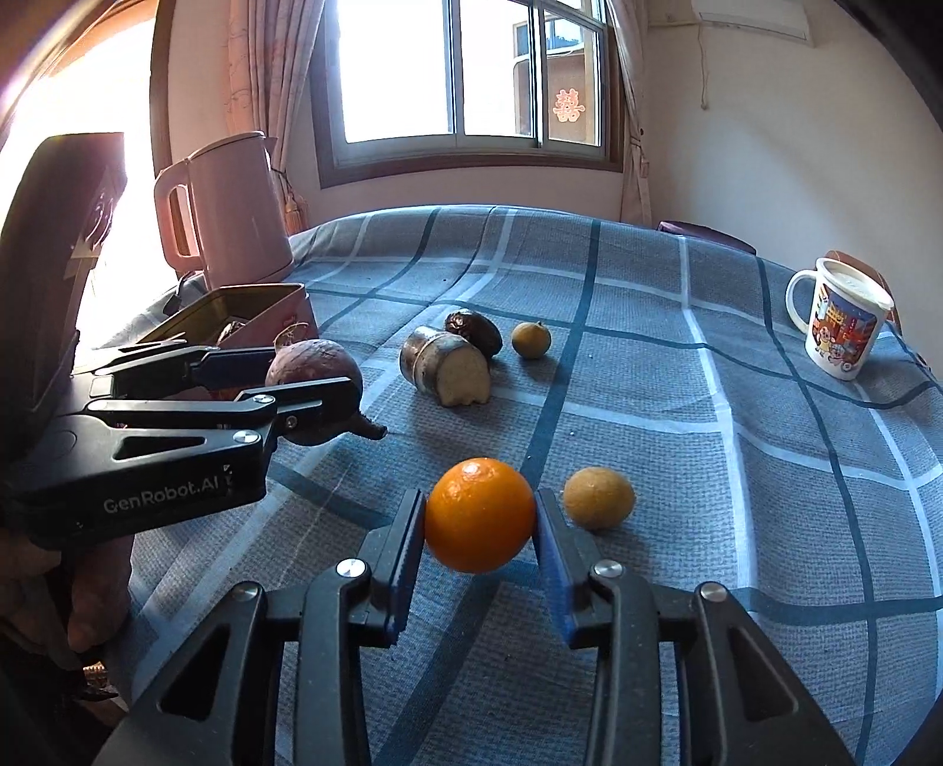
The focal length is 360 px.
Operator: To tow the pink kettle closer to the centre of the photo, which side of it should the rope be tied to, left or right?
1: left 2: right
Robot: 2
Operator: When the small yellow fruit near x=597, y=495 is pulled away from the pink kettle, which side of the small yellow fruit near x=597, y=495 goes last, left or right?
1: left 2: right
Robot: 1
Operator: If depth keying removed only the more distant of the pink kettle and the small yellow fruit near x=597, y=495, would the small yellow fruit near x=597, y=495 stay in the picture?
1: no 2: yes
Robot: 2
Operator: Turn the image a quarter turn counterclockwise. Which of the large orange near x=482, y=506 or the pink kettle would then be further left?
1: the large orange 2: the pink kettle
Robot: 2
